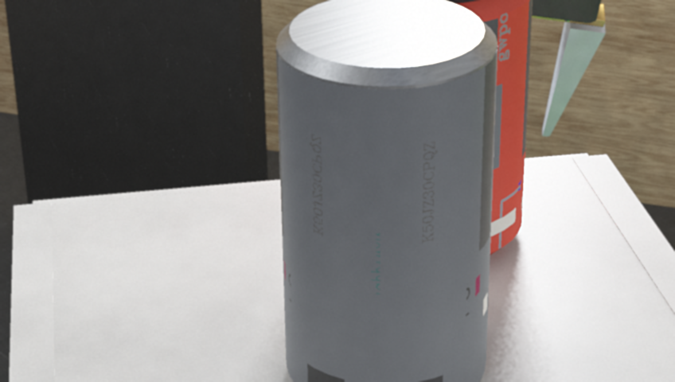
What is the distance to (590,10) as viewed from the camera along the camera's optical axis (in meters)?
1.146

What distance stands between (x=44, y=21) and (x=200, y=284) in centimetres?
244.5

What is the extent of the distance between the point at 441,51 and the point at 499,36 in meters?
0.093

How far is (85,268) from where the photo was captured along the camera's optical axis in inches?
23.56

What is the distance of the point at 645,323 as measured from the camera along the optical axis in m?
0.561

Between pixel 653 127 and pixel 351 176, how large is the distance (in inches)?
112.29

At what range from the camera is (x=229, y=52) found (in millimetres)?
2534

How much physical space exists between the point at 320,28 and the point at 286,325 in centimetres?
10.1

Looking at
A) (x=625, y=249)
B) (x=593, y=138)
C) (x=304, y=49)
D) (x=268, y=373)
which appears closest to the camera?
(x=304, y=49)

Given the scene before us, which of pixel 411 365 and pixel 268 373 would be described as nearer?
pixel 411 365

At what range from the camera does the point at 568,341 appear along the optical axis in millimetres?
551

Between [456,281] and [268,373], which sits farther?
[268,373]

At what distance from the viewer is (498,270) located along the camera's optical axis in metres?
0.594

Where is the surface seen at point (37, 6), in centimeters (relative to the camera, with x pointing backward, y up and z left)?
(-296.3, 33.8, 55.2)

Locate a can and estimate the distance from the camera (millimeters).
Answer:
(386, 190), 468 millimeters

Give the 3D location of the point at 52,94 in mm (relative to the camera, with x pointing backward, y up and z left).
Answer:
(-3028, 181, 535)

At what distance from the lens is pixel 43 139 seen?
3114 millimetres

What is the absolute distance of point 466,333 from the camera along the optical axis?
50.4cm
